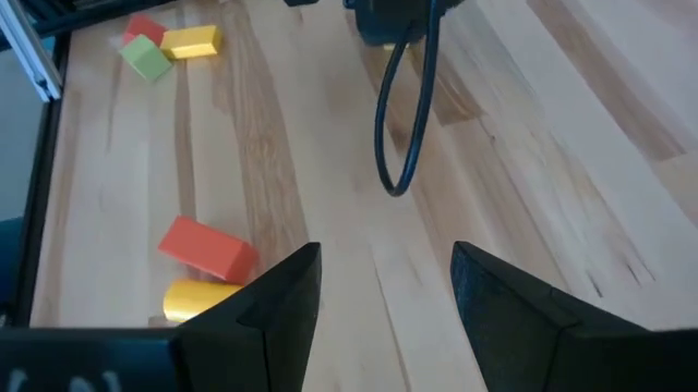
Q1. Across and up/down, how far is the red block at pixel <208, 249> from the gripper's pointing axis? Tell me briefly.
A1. Move 11.5 centimeters left and 6.7 centimeters down.

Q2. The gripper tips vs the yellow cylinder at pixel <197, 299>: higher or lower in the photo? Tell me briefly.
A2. In the photo, the gripper tips appear higher than the yellow cylinder at pixel <197, 299>.

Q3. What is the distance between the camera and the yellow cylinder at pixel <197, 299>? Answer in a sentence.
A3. The yellow cylinder at pixel <197, 299> sits 24.1 centimeters from the camera.

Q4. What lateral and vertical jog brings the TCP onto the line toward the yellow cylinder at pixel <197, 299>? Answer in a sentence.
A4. The sideways and vertical offset from the gripper's axis to the yellow cylinder at pixel <197, 299> is 11.9 centimeters left and 9.4 centimeters down.

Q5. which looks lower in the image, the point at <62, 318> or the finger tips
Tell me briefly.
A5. In the image, the point at <62, 318> appears lower than the finger tips.

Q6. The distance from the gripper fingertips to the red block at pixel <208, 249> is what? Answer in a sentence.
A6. The red block at pixel <208, 249> sits 18.4 centimeters from the gripper's fingertips.

